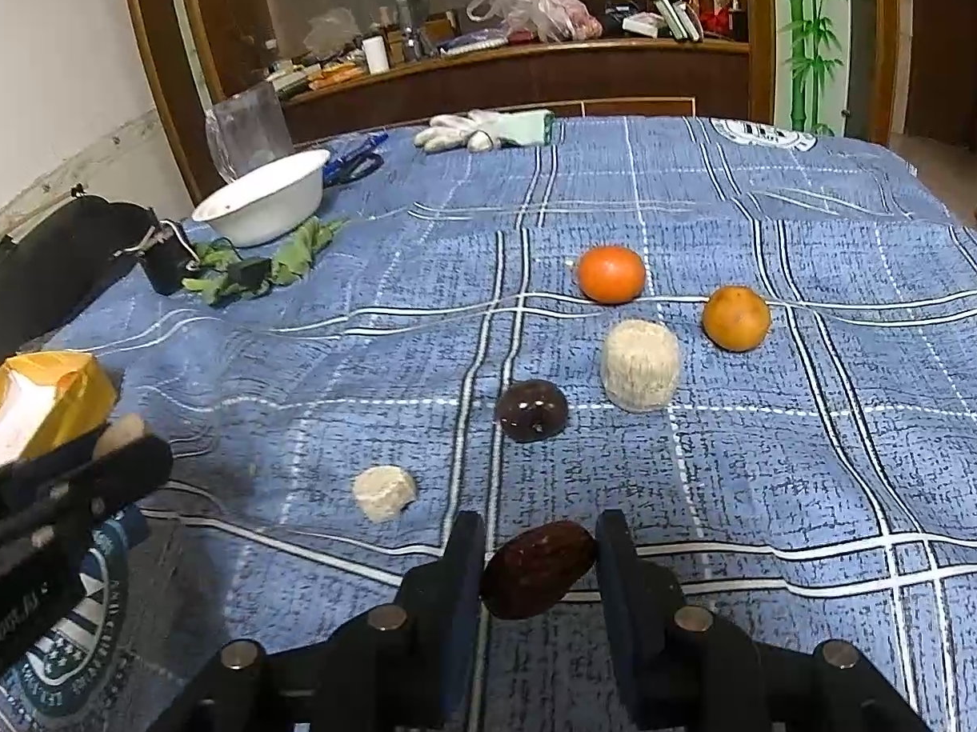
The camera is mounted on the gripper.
Which way, right or left, would the dark round fruit seen at (530, 411) travel in the picture if someone kicked it straight at the round orange fruit seen at (734, 317)?
Right.
If the gripper were lined up over the dark round fruit seen at (530, 411) but meant to reach the round orange fruit seen at (734, 317), which way should it shift in the image, right or left?
Right.
If the camera were level and pointing due north, would the white bowl seen at (268, 202) be toward the west or east?
West.
